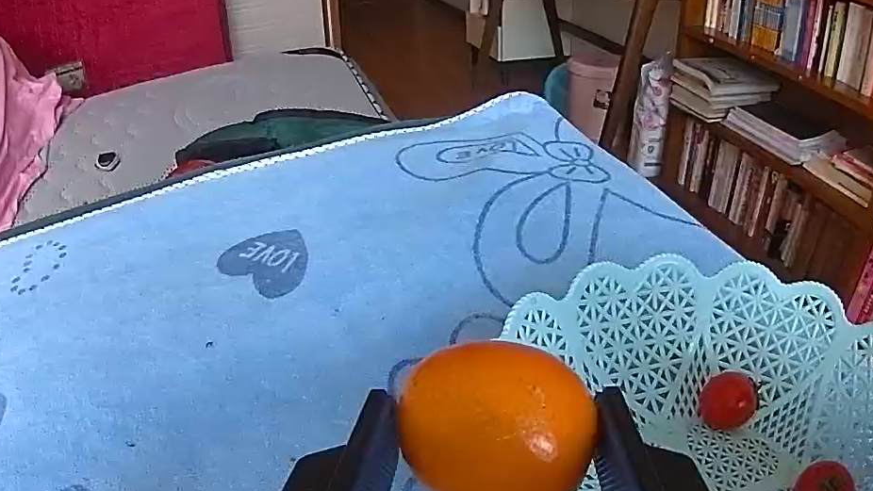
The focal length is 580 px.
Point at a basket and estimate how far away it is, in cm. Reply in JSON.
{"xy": [843, 392], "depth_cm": 24.0}
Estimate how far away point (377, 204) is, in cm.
41.6
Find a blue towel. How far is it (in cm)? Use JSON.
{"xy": [131, 367], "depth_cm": 28.2}
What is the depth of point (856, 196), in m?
1.230
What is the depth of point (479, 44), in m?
2.958
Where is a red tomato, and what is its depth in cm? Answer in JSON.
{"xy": [728, 400], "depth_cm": 24.4}
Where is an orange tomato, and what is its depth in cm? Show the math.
Position in the image: (492, 417)
Endpoints: (398, 428), (596, 428)
Size in pixels = 596 − 398 = 198 px
True size ≈ 3.9 cm
Distance from the camera = focal length × true size ÷ size in pixels = 580 × 3.9 ÷ 198 = 11.4 cm
